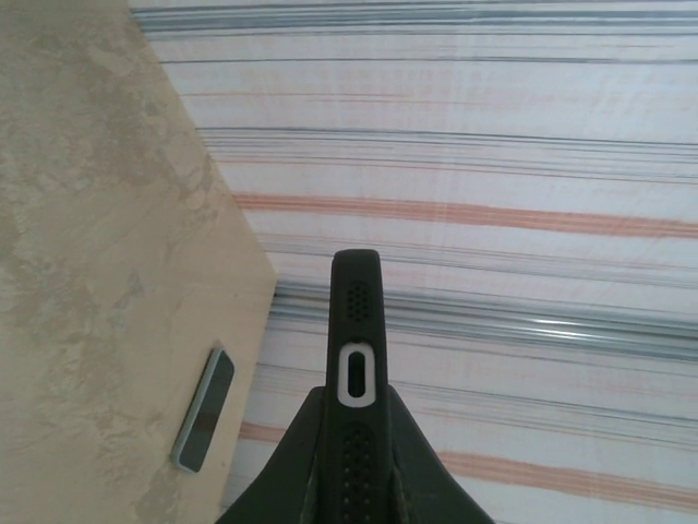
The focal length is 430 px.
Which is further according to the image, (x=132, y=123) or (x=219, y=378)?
(x=219, y=378)

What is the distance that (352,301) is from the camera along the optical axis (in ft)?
0.279

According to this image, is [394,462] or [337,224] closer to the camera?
[394,462]

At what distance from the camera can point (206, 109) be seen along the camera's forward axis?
45.8cm

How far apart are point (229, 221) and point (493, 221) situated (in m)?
0.357

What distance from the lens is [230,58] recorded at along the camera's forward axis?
39.6cm

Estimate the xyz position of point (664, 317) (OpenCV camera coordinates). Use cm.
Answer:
(53.8, 9.7, 70.7)

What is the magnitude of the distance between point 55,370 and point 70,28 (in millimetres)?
252

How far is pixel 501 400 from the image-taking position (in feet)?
2.418

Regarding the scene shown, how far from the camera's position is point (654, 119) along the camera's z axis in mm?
384

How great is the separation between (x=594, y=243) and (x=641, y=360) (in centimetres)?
32.9

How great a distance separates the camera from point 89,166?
0.335 m

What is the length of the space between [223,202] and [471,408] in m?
0.535

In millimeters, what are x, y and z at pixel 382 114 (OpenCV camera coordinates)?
(38, -147, 429)

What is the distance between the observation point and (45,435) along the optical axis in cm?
31.4

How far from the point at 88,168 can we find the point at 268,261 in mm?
435

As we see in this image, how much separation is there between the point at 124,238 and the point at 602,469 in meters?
0.765

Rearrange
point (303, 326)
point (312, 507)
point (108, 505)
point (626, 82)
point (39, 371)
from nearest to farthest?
point (312, 507), point (39, 371), point (626, 82), point (108, 505), point (303, 326)

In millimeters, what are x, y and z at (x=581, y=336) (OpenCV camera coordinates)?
(428, 140, 761)

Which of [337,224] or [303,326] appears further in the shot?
[303,326]

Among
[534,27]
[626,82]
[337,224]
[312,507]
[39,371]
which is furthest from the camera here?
[337,224]

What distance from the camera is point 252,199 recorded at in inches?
23.62

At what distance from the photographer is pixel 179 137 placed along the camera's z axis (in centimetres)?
45.2
